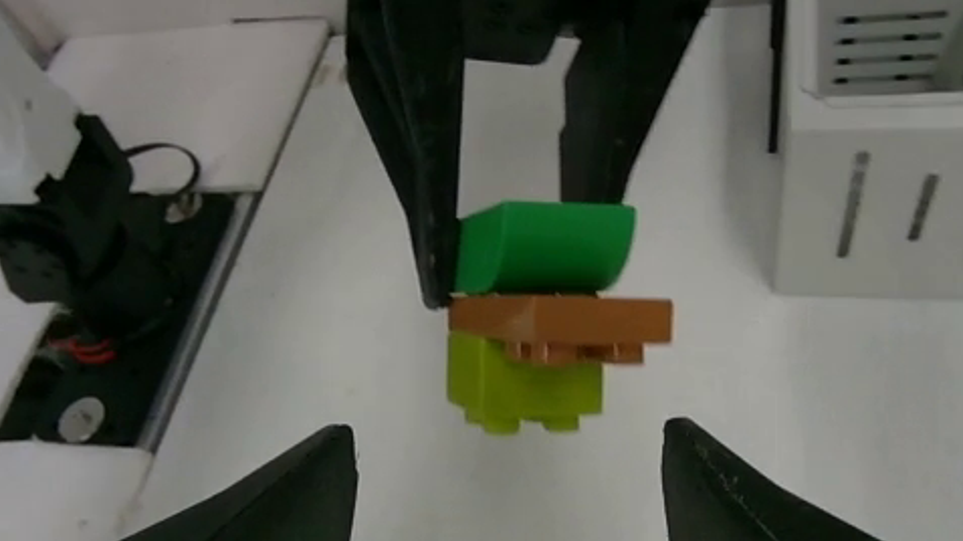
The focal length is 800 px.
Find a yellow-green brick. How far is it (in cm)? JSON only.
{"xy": [503, 392], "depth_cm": 18.4}
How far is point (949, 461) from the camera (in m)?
0.379
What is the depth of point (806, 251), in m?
0.408
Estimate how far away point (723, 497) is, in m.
0.104
